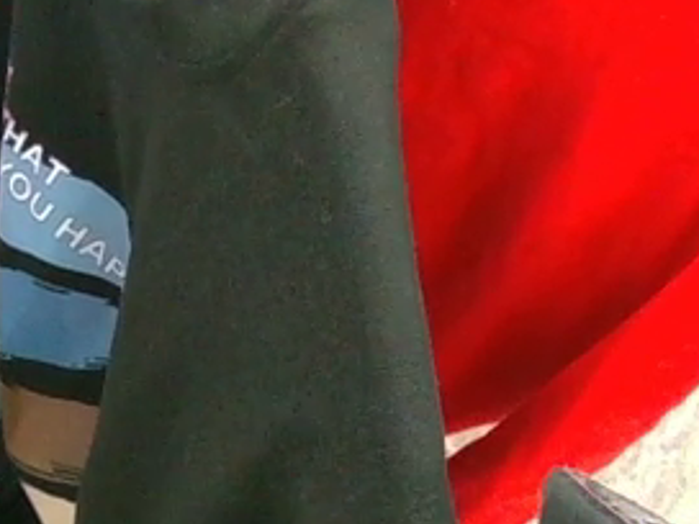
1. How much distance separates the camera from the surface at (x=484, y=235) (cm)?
38.1 cm
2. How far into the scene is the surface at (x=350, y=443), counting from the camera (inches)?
7.5 in
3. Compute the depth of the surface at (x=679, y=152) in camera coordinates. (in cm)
31.2 cm
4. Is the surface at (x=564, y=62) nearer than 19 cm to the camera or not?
no
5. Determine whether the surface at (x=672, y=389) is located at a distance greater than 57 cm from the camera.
no
